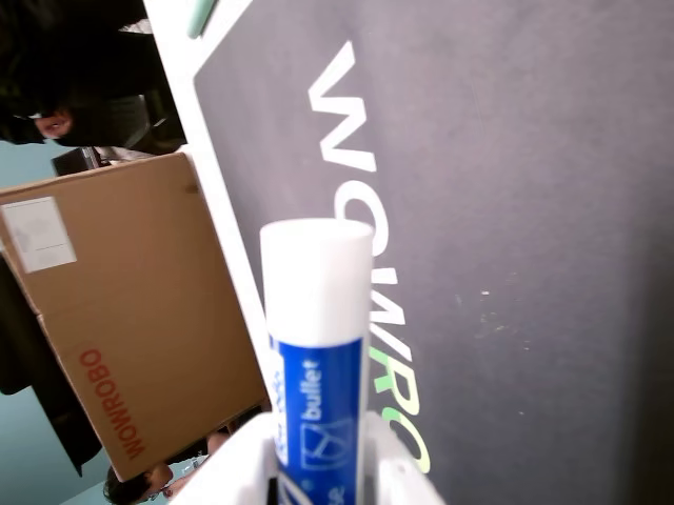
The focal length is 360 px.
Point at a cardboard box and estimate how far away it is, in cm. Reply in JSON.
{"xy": [116, 315], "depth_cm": 45.9}
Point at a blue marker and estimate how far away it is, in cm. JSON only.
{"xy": [315, 346], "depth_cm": 7.1}
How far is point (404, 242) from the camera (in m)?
0.156
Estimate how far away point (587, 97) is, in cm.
8.7
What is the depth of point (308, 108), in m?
0.182
